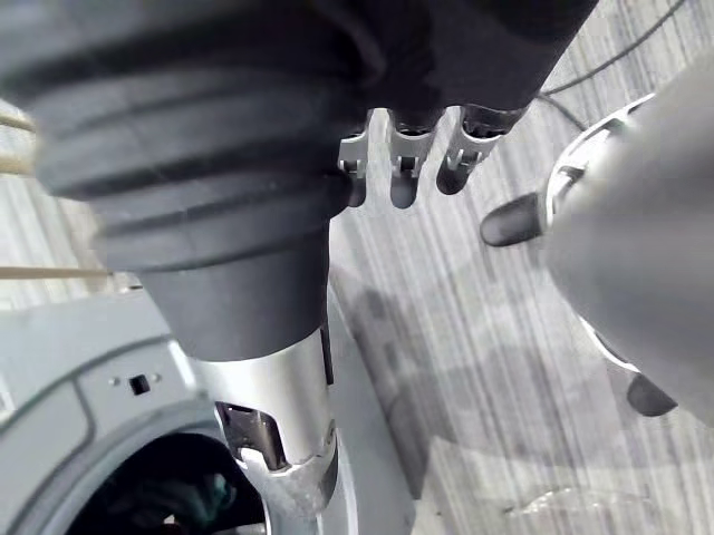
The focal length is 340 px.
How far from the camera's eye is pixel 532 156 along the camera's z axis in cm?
52.6

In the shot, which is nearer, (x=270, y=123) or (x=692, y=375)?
(x=270, y=123)

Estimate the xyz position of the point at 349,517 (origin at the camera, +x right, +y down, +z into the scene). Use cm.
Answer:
(0.1, 34.4, 48.5)

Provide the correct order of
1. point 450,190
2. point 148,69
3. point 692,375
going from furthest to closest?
point 450,190 → point 692,375 → point 148,69

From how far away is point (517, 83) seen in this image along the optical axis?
9.0 cm

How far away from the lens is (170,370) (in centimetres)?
32.8

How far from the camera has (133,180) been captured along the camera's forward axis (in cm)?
4.7

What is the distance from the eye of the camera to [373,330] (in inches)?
26.05

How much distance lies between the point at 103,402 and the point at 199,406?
0.293 ft

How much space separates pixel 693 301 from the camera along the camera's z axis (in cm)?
8.8

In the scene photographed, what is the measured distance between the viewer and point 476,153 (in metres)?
0.141

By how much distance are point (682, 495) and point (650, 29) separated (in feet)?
2.275

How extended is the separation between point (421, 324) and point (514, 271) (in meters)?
0.183

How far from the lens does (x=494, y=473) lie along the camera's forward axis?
617 millimetres

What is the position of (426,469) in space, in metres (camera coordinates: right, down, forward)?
(0.153, 0.378, 0.666)

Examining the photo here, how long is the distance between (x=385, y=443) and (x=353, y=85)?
26.82 inches

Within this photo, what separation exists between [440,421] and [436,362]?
0.384 feet

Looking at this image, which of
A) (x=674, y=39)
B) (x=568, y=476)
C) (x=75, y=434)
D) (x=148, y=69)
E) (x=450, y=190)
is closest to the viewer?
(x=148, y=69)

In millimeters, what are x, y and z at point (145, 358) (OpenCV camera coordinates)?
(-187, 74, 312)

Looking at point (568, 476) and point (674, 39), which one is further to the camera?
point (568, 476)

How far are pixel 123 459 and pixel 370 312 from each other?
455 mm

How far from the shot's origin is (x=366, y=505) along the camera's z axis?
0.527 metres

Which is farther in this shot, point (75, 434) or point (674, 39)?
point (674, 39)
